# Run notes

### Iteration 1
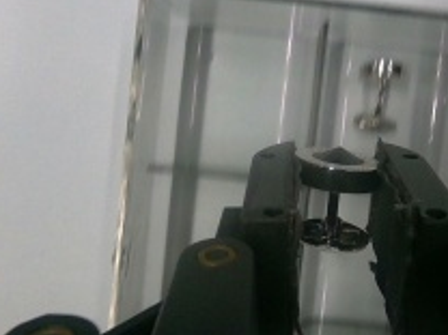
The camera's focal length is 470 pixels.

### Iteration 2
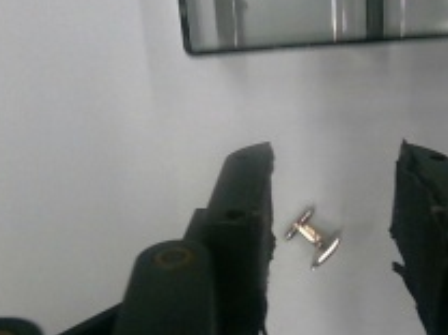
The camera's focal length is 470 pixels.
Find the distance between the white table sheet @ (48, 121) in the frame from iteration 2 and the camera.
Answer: About 19.2 centimeters
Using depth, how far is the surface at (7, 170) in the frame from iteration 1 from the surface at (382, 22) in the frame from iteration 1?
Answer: About 16.3 centimeters

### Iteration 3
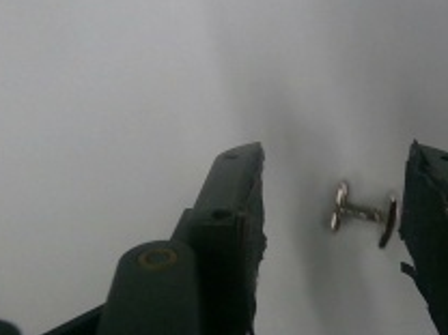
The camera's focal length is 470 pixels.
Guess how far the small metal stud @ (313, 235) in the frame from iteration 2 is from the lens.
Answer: About 19.4 centimeters
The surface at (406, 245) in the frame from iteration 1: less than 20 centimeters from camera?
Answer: Yep

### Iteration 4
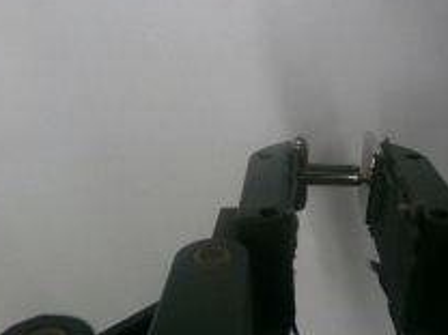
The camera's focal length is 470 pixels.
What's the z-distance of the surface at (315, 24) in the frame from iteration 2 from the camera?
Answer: About 17.2 centimeters
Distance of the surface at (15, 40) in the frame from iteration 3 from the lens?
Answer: About 14.5 centimeters
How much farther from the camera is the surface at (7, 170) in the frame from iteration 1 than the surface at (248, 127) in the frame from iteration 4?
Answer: 8.2 centimeters
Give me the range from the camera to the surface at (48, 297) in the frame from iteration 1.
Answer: About 21.1 centimeters
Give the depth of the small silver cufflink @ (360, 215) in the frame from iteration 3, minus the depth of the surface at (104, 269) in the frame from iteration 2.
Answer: -6.1 centimeters
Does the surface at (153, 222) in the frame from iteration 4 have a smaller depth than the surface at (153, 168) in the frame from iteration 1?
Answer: Yep
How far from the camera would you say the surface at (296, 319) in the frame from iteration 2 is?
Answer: About 20.8 centimeters
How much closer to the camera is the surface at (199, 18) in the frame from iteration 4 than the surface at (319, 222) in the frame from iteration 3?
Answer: 3.0 centimeters
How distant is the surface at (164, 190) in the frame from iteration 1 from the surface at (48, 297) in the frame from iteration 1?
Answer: About 6.9 centimeters
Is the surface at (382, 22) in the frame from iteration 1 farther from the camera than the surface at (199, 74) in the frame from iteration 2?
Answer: Nope
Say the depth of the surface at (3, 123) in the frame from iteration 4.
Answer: About 13.9 centimeters
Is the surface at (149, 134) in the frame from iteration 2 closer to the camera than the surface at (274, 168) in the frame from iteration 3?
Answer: Nope
